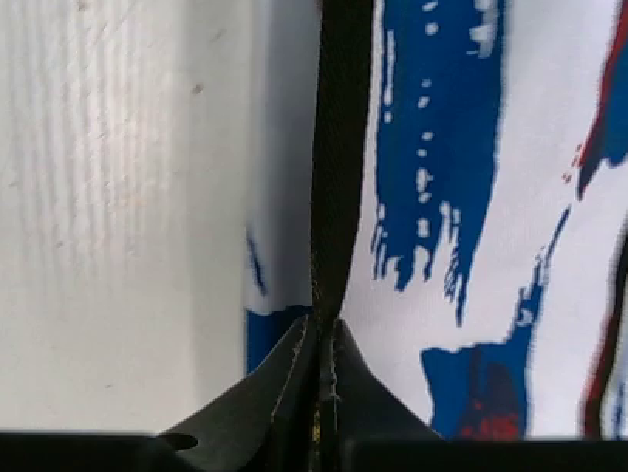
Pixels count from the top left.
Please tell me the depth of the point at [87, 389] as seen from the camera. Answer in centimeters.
The camera is 21.0 centimeters from the point at [87, 389].
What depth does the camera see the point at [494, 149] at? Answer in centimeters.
Its depth is about 18.7 centimeters.
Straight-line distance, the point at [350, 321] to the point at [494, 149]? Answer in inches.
roughly 2.9 inches
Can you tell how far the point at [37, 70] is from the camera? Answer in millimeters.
The point at [37, 70] sits about 178 millimeters away.
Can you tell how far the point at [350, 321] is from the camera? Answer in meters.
0.203 meters, roughly.
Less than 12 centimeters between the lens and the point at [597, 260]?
Nope.
